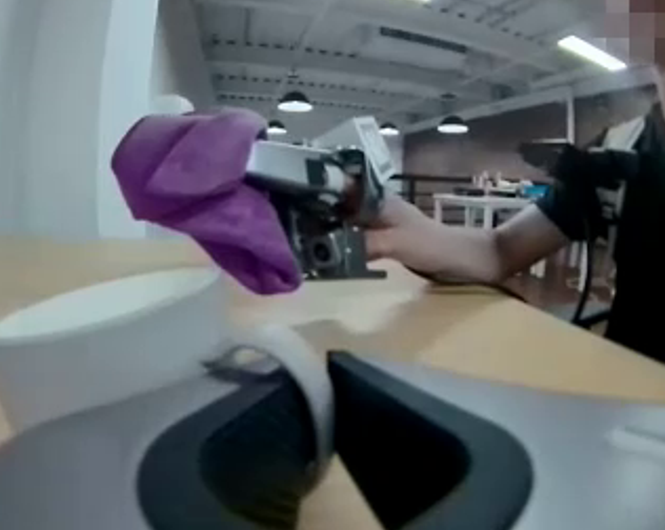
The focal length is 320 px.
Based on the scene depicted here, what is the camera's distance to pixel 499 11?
8.801ft

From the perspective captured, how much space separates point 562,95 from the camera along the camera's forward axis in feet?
12.470

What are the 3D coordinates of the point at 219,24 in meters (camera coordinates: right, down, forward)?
(-1.425, -3.034, 3.126)

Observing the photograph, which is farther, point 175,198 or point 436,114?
point 436,114

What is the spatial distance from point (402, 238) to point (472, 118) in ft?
17.759

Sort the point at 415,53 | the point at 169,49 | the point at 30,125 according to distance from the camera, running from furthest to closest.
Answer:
the point at 415,53 > the point at 169,49 > the point at 30,125

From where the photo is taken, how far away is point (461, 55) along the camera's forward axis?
3628 mm

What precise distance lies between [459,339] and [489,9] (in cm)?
413.3

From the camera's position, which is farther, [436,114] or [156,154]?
[436,114]

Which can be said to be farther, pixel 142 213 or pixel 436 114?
pixel 436 114

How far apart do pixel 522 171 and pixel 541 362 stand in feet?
16.670

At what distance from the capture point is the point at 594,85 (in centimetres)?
342.9

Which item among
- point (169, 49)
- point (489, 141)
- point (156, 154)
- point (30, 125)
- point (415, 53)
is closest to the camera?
point (156, 154)

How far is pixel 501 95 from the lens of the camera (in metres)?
4.373

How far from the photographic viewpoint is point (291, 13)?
2965 mm

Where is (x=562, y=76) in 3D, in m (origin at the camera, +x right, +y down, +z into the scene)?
(3.542, -2.612, 3.654)

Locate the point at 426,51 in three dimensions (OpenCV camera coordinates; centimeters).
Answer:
(133.5, -282.1, 359.2)

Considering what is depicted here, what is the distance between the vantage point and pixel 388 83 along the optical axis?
4193 millimetres

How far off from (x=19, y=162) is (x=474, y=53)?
16.474ft

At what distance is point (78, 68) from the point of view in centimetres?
63.4

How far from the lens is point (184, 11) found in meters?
2.150

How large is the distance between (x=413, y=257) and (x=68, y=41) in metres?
1.097

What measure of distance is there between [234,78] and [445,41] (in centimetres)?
297.5
